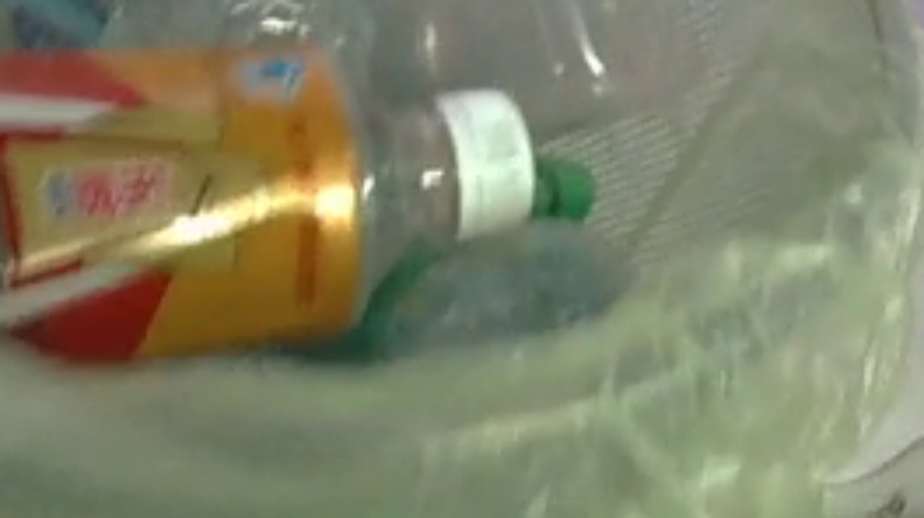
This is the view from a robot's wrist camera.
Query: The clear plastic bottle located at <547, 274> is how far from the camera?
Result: 25.7 centimetres
